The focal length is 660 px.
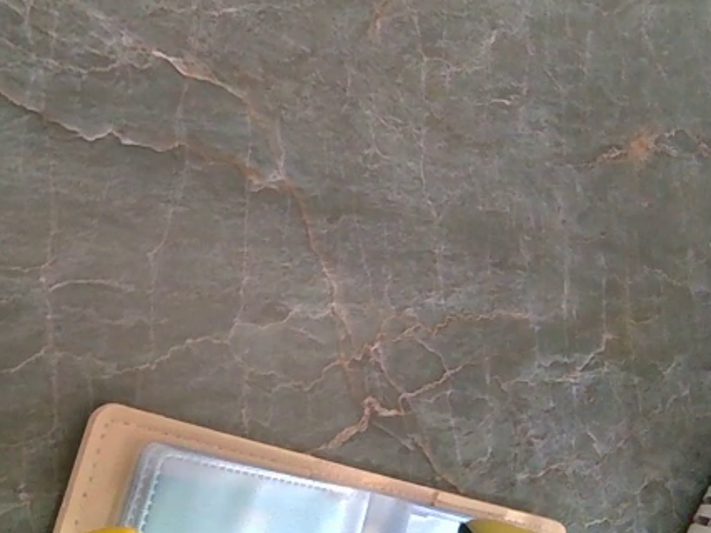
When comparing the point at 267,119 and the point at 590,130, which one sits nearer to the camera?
the point at 267,119

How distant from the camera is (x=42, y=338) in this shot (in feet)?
0.421

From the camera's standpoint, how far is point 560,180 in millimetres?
229

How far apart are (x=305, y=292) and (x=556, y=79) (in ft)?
0.403

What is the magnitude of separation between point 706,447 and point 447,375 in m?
0.149

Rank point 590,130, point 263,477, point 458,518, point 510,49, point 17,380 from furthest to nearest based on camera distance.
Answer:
point 590,130 > point 510,49 > point 458,518 > point 263,477 > point 17,380

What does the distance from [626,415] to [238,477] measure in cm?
16.2

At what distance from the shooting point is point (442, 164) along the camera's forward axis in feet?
0.648

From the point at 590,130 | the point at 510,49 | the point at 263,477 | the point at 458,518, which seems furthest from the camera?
the point at 590,130

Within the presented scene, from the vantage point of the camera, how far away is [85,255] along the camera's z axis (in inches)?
5.31

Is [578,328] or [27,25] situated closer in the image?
[27,25]

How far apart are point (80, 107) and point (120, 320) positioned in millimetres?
46

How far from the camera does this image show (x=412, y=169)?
191 mm

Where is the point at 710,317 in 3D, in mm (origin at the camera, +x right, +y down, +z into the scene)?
(145, 21, 283)

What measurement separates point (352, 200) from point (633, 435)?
0.488 feet

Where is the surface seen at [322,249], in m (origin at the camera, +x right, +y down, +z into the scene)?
(-0.009, -0.004, 0.171)

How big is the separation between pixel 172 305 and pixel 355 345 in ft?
0.173

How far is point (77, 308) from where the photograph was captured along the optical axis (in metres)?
0.133

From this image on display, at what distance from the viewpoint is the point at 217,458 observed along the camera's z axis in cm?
14.3

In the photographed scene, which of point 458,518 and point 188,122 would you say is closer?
point 188,122

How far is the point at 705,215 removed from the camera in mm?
283

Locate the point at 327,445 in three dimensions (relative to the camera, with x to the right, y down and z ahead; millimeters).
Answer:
(-7, 47, 169)

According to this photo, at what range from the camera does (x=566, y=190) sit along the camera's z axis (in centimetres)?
23.1
